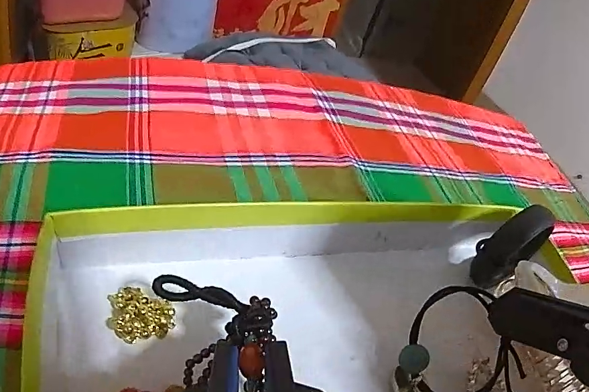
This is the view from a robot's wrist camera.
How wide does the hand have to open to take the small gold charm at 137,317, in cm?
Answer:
Just about 2.5 centimetres.
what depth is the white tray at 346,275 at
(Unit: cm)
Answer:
Approximately 19.7 centimetres.
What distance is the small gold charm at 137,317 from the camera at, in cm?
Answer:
Its depth is about 15.6 centimetres.
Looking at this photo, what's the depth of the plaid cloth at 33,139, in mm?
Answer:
Maybe 212 millimetres.
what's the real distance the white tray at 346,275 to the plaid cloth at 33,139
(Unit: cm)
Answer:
I get 19.2 centimetres.
